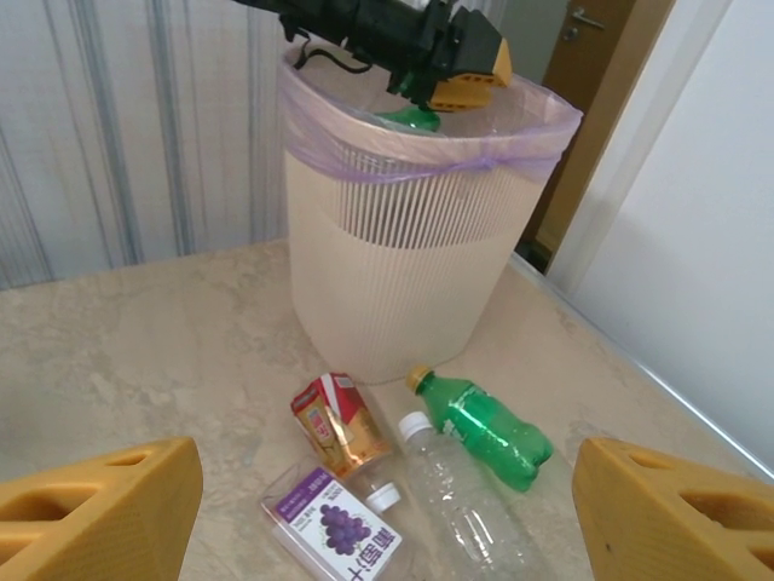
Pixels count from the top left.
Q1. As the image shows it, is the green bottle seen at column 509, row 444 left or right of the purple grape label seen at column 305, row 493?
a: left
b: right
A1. b: right

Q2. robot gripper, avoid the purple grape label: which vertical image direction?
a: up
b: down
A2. a: up

